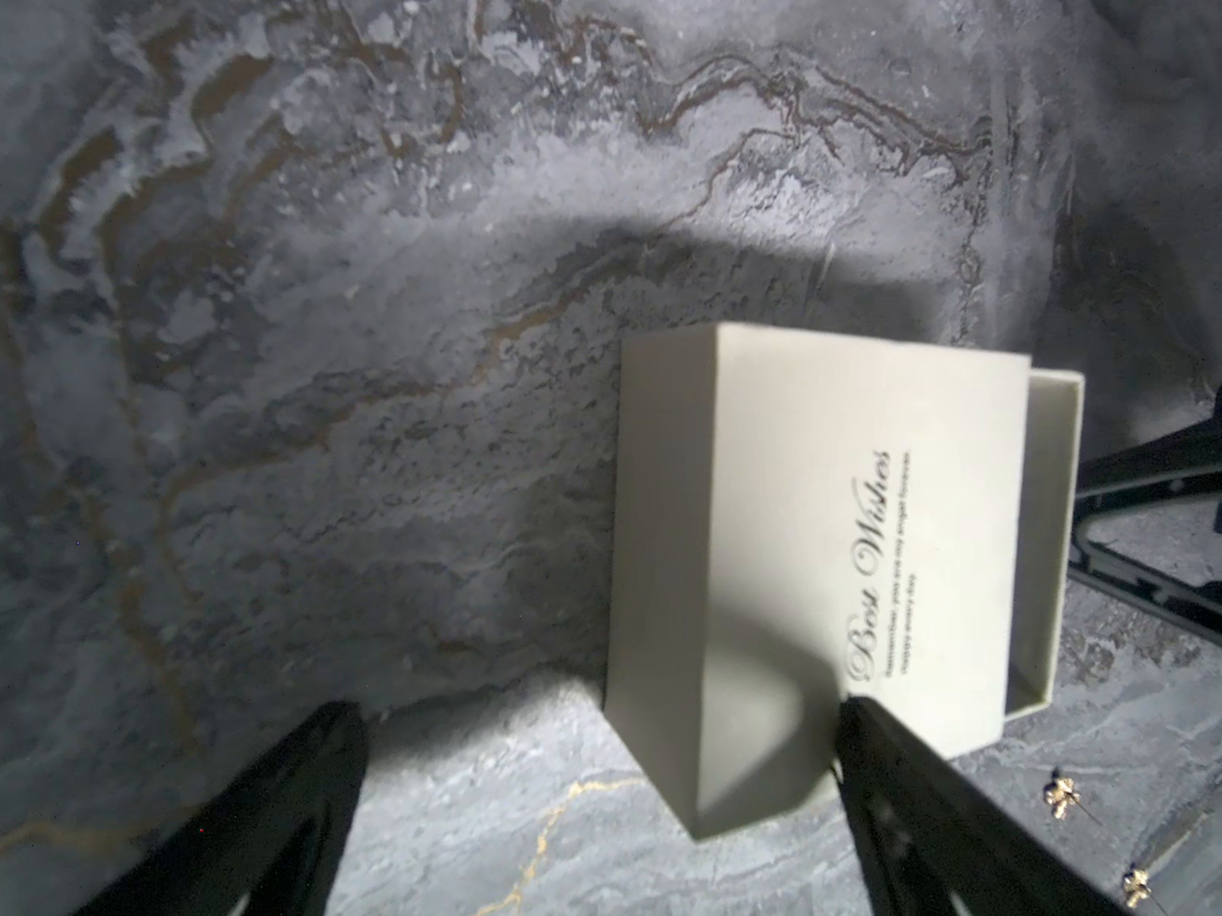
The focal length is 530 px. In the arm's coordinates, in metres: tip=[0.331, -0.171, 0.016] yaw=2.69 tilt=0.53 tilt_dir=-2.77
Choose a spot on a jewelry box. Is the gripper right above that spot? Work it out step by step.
Jewelry box: at (818, 518)
Spot straight below the gripper: (579, 702)
Gap right in the image ~ 0.030 m
Gap up in the image ~ 0.038 m
Image right, in the arm's axes = (cos(yaw), sin(yaw)) = (cos(2.69), sin(2.69)) = (-0.900, 0.436)
Image up, in the arm's axes = (-sin(yaw), cos(yaw)) = (-0.436, -0.900)
Move = gap right * image right + gap up * image up = 0.030 * (-0.900, 0.436) + 0.038 * (-0.436, -0.900) = (-0.044, -0.021) m
Target = tip + move = (0.331, -0.171) + (-0.044, -0.021) = (0.287, -0.192) m
Distance to move = sqrt((-0.044)**2 + (-0.021)**2) = 0.049 m
Lined up (within 0.02 m)? 0.049 >= 0.02, so no
